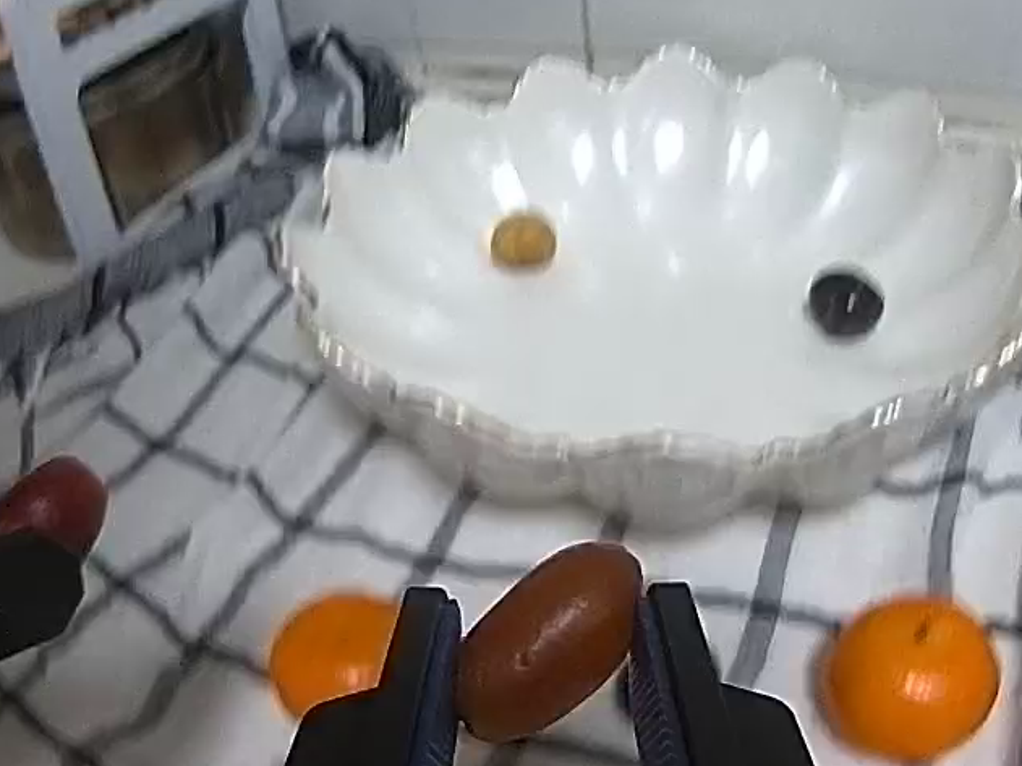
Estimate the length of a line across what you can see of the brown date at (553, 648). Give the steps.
Actual size ≈ 1.7 cm
Endpoints: (505, 593), (594, 695)
Apparent size = √((594 − 505)² + (695 − 593)²) = 135 px
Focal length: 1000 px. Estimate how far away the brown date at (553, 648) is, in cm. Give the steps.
Distance from the camera = focal length × actual size ÷ apparent size = 1000 × 1.7 ÷ 135 = 12.6 cm
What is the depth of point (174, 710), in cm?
26.8
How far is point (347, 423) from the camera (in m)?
0.37
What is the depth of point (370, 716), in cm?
9.2
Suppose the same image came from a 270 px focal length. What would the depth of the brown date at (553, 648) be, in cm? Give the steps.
Distance from the camera = focal length × actual size ÷ apparent size = 270 × 1.7 ÷ 135 = 3.4 cm
